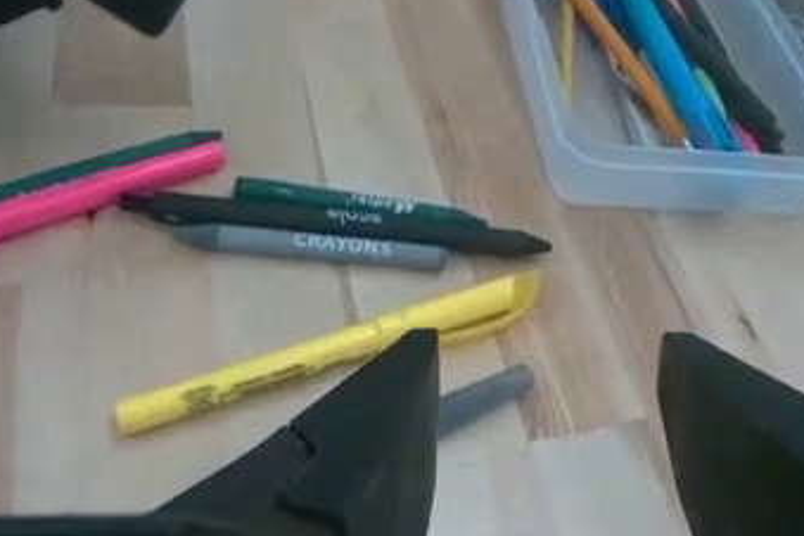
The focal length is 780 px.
Operator: Someone wants to drag the black pen at x=183, y=209 to the yellow highlighter at x=480, y=309. Do they drag it right or left in the picture?
Robot: right
Operator: Toward which side of the frame must the dark green pen at x=252, y=188 be moved to get to the yellow highlighter at x=480, y=309? Say left or right.
Robot: right
Operator: To bring the yellow highlighter at x=480, y=309 over to the black pen at x=183, y=209, does the robot need to move it down or up in the image?
Robot: up
Operator: On screen, must the dark green pen at x=252, y=188 move down or up to reach the yellow highlighter at x=480, y=309?
Robot: down
Operator: Is the gripper's fingertip position past the yellow highlighter at x=480, y=309 after moving 9 cm forward?
Robot: no
